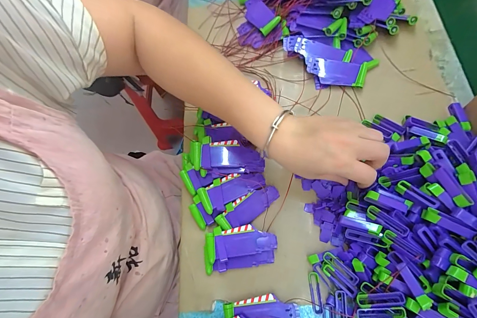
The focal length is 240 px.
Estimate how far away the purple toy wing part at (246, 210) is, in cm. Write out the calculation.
Endpoints: (221, 228), (276, 189)
Real size ≈ 9.3 cm
Apparent size = √((276 - 221)² + (228 - 189)²) = 67 px
Distance = focal length · real size / apparent size = 240 · 9.3 / 67 = 33.3 cm
